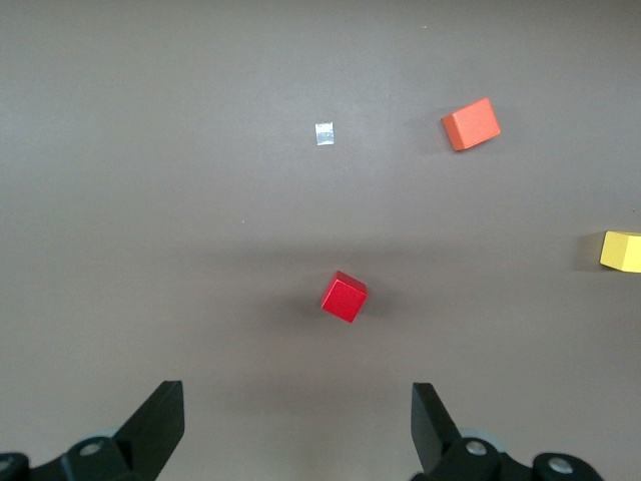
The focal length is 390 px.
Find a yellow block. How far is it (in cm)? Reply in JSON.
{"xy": [622, 246], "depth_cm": 52.6}
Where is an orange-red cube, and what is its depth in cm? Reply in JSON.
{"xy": [471, 125], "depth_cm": 49.2}
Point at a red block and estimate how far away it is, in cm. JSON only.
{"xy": [346, 295], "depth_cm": 54.5}
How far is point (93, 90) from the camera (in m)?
0.54
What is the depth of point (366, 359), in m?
0.61
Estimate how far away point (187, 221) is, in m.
0.57
